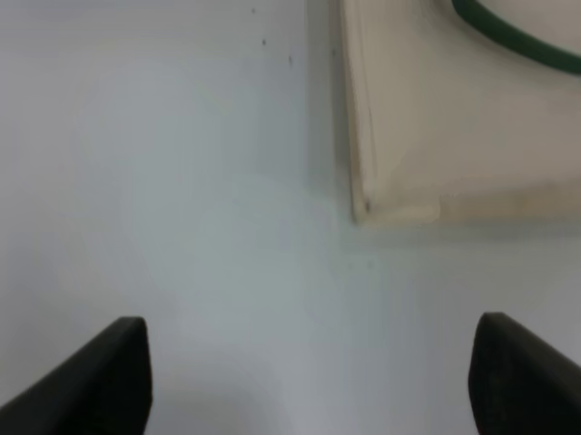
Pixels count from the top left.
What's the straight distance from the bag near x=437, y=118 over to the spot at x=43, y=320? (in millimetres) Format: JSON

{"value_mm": 299}

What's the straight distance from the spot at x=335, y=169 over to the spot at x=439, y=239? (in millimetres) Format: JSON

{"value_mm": 92}

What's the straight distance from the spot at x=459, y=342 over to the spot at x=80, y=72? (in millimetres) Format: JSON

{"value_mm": 340}

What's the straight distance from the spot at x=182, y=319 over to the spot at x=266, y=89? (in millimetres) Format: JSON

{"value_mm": 181}

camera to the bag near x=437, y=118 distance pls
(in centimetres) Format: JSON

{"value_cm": 35.7}

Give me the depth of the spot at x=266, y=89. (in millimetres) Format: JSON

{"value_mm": 418}

